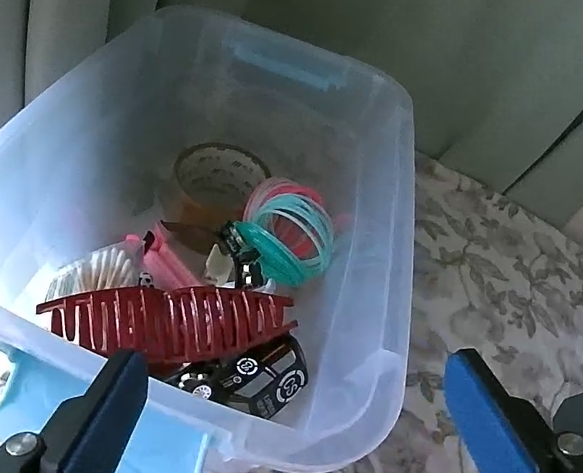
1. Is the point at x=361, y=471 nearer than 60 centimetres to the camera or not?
Yes.
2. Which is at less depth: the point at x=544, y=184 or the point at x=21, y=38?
The point at x=21, y=38.
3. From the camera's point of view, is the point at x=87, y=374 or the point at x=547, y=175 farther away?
The point at x=547, y=175.
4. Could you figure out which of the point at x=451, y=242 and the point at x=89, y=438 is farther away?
The point at x=451, y=242.
